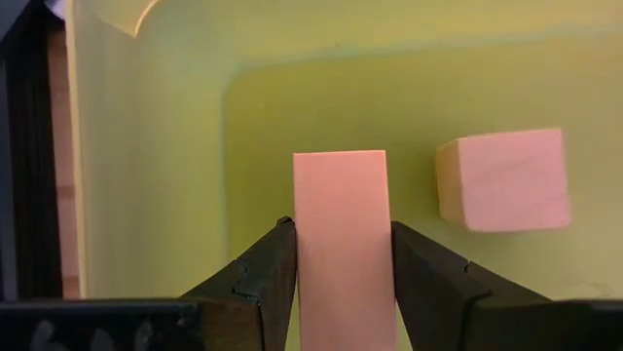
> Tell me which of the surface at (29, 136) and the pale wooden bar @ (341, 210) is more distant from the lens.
The farther one is the surface at (29, 136).
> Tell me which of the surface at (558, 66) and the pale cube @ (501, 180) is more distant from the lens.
The farther one is the surface at (558, 66).
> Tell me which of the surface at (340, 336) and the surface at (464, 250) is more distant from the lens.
The farther one is the surface at (464, 250).
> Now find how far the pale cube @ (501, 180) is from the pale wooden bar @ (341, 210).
approx 2.0 inches
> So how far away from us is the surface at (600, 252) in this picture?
Close to 4.7 inches.
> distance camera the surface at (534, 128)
The depth is 4.8 inches.
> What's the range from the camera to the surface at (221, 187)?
I'd estimate 5.6 inches.
